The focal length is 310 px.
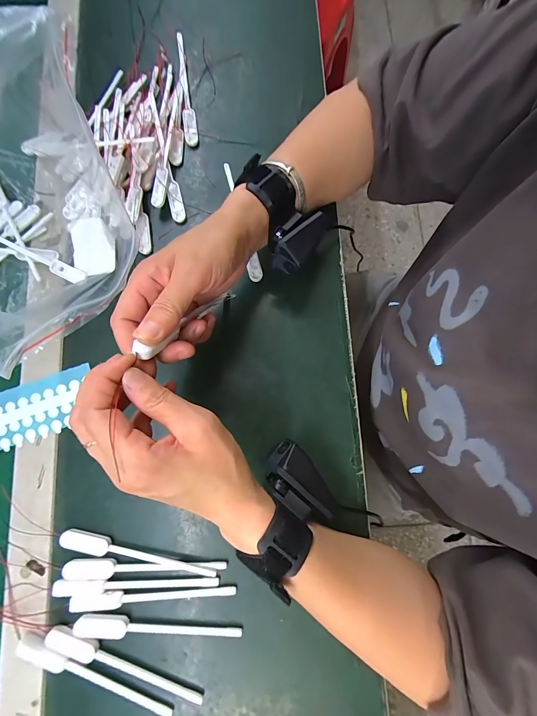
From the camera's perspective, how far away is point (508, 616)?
0.632 feet

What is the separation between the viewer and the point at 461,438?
0.790ft

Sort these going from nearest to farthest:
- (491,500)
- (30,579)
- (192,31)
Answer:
(491,500) → (30,579) → (192,31)

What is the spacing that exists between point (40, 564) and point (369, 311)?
51.5cm

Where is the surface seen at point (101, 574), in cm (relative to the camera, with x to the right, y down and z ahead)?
(-15.2, 19.6, 28.0)

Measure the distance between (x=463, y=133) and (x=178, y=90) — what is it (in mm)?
310

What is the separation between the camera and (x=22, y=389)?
0.31 metres

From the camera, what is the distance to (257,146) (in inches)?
14.28

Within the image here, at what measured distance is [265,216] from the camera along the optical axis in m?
0.26

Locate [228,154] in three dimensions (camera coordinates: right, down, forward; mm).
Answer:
(-46, -234, 356)

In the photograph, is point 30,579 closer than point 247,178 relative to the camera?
No

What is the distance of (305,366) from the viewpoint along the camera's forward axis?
1.063ft

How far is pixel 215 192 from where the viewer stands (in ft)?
1.13

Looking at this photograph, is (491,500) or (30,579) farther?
(30,579)

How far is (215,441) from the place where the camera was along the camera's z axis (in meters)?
0.20

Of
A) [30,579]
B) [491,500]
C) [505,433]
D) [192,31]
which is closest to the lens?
[505,433]

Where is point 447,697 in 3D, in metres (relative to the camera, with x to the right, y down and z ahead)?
(0.122, 0.232, 0.211)

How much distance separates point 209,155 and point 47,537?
1.416 feet

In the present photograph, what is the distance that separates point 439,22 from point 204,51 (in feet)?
6.53

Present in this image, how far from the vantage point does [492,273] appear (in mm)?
230

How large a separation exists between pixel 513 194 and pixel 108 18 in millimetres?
503

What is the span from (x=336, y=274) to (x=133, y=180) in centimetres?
24.4

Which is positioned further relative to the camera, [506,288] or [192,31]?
[192,31]
